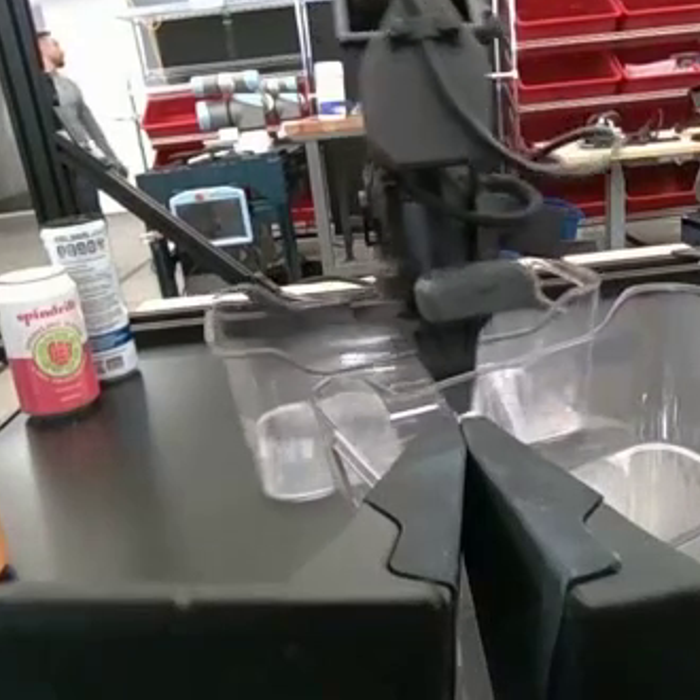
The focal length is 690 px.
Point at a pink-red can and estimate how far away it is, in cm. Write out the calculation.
Location: (43, 331)
Endpoints: (29, 269), (63, 414)
Apparent size = sqrt((63 - 29)^2 + (414 - 269)^2) = 149 px
Real size ≈ 12.9 cm
Distance from the camera = focal length * real size / apparent size = 690 * 12.9 / 149 = 59.7 cm
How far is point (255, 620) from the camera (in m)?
0.03
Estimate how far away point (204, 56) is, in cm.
357.9
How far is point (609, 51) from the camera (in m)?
3.29
